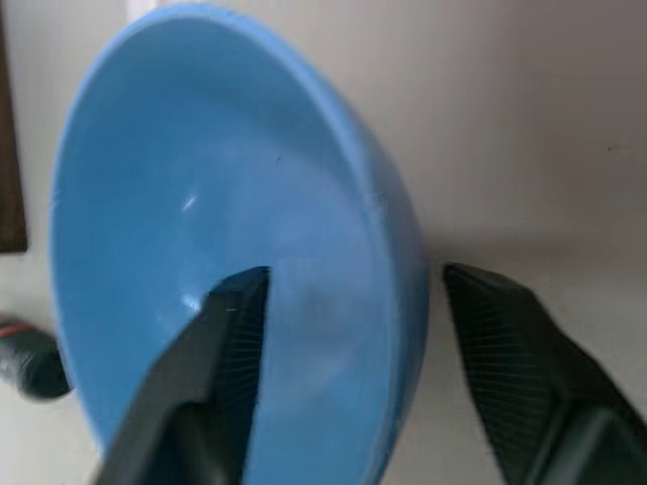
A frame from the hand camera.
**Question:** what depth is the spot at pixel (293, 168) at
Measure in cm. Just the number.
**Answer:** 13.3

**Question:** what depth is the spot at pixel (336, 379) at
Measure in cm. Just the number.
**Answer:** 13.0

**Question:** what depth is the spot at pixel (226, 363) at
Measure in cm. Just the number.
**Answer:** 6.4

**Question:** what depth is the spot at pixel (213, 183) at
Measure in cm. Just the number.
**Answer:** 15.4

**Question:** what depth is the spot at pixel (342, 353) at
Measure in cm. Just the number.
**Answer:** 13.0

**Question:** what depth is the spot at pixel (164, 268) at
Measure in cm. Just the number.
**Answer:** 16.9

